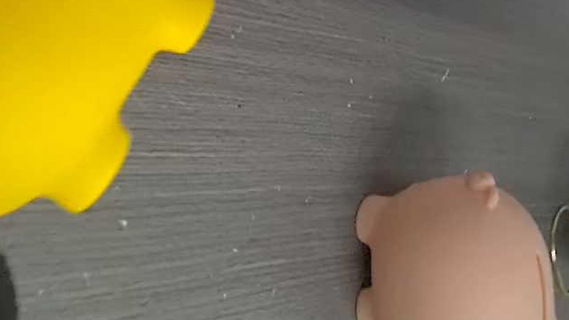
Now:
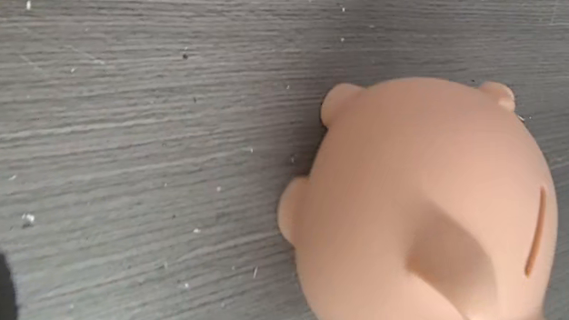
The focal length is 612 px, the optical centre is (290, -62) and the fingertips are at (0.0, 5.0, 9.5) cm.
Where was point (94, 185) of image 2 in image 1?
[169, 202]
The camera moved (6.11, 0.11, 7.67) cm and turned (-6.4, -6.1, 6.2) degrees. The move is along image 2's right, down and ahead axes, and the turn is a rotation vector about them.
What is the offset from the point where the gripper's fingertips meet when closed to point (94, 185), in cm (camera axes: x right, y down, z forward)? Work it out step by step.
Same point in image 1: (169, 202)
Lens distortion: small
Without the rotation = (169, 202) rotated by (6.4, 6.1, -6.2) degrees = (263, 129)
Shift in x = 263 − 94 = 169 px
Pixels from centre = 263 − 290 = -27 px
Depth = (focal length × move right − pixels from centre × move ahead) ÷ shift = (612 × 6.11 − (-27) × 7.67) ÷ 169 = (3739.32 − (-207.09)) ÷ 169 = 3946.41 ÷ 169 = 23.4 cm
Right of the camera ≈ -7.5 cm
Down from the camera ≈ 8.9 cm
From the fingertips = (right, down, depth) − fingertips = (-7.5, 8.9, 23.4) − (0.0, 5.0, 9.5) = (-7.5, 3.9, 13.9) cm
Would the fingertips close on that exact spot? no
